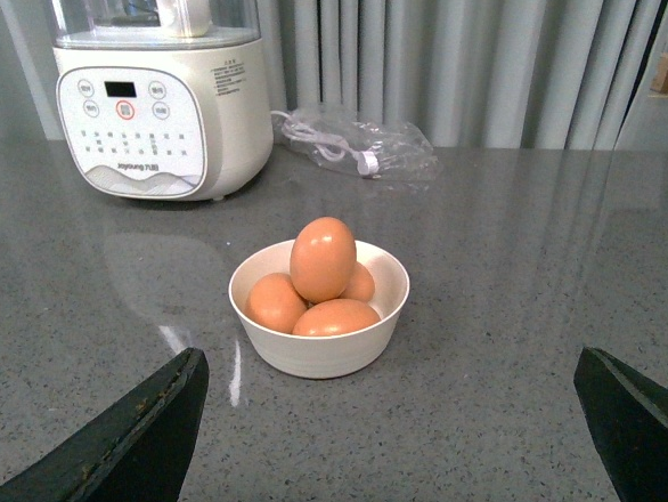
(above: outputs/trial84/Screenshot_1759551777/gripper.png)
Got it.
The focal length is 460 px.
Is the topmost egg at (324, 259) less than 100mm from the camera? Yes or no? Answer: no
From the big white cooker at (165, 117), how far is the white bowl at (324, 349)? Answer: approximately 309mm
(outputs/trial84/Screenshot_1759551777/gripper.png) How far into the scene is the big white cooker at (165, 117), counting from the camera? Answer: approximately 448mm
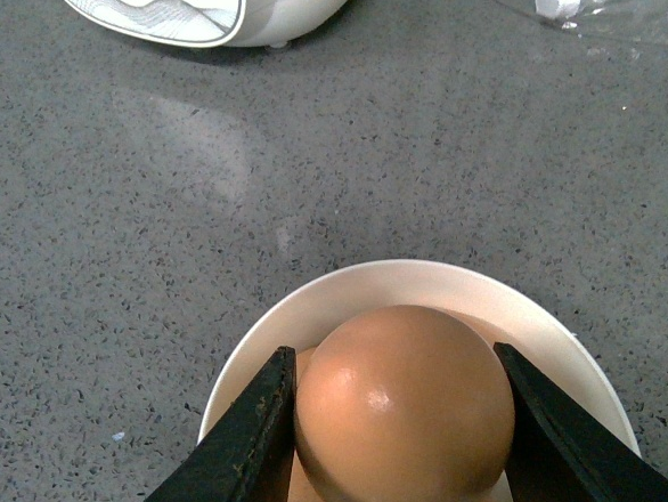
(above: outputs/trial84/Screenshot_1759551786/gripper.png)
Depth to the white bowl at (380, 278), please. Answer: approximately 148mm
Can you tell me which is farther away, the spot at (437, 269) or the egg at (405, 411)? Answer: the spot at (437, 269)
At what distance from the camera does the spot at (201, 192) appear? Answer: approximately 238mm
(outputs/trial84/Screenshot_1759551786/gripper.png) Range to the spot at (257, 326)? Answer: approximately 136mm
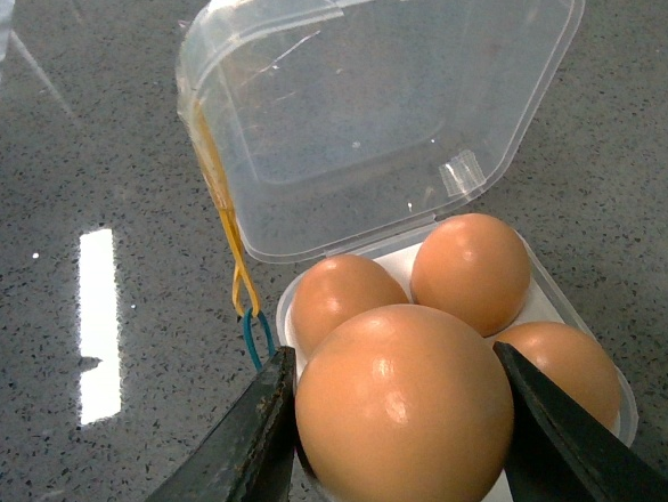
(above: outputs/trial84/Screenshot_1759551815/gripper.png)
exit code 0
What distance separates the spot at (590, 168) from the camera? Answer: approximately 245mm
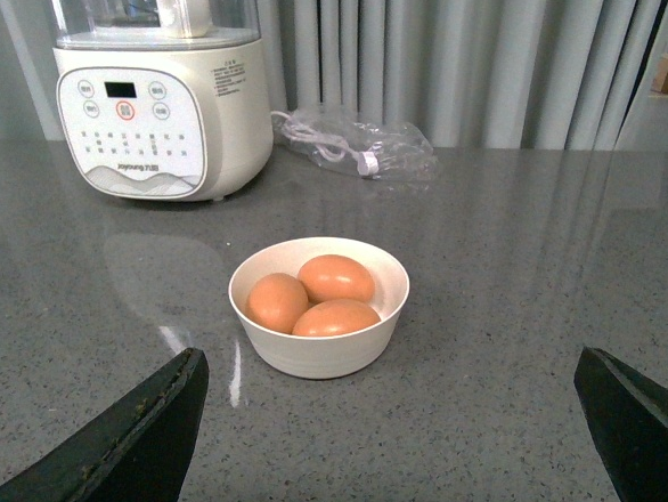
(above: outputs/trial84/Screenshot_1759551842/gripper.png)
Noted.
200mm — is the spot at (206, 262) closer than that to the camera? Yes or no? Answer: no
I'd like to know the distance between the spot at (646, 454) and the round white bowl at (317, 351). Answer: approximately 196mm
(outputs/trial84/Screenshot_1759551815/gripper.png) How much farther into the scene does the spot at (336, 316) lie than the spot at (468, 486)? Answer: approximately 66mm
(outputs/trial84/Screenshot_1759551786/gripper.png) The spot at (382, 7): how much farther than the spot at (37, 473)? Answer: approximately 179mm
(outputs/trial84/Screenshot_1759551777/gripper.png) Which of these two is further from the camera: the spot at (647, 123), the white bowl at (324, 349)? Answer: the spot at (647, 123)
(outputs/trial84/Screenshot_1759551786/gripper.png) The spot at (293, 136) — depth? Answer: approximately 260mm
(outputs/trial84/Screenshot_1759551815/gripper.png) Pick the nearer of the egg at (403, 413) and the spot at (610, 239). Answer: the egg at (403, 413)
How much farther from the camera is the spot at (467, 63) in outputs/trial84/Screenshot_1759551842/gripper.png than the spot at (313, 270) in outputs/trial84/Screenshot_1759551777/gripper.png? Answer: 388mm
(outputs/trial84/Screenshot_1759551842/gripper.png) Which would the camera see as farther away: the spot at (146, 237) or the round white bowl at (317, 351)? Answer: the spot at (146, 237)
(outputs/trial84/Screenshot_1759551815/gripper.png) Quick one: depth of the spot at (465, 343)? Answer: approximately 82mm
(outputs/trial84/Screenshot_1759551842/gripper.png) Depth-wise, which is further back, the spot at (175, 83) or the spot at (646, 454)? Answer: the spot at (175, 83)
